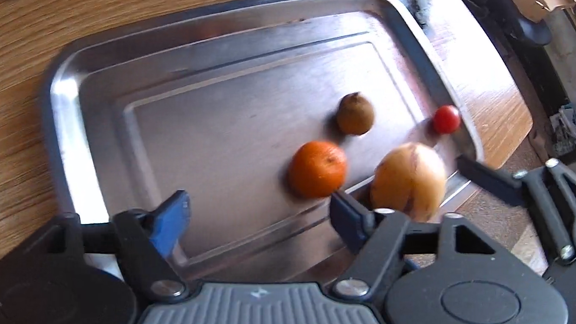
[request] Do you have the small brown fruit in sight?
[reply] Yes.
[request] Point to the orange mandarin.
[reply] column 319, row 169
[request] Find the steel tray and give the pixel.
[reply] column 61, row 98
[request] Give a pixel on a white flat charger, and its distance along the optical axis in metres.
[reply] Not visible.
